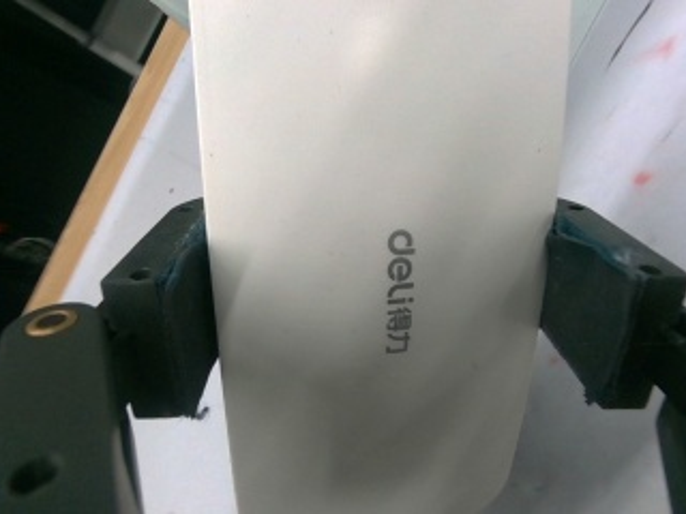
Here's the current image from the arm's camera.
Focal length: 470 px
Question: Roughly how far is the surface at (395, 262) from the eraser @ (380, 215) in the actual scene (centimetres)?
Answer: 0.9cm

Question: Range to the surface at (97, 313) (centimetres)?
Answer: 7.2cm

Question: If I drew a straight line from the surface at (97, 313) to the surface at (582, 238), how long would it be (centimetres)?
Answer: 8.3cm

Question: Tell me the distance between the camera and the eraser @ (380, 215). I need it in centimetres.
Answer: 8.6cm

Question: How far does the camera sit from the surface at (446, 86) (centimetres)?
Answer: 8.2cm

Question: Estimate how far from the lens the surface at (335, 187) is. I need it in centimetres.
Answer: 8.4cm

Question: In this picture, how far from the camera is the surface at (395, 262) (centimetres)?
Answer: 8.8cm

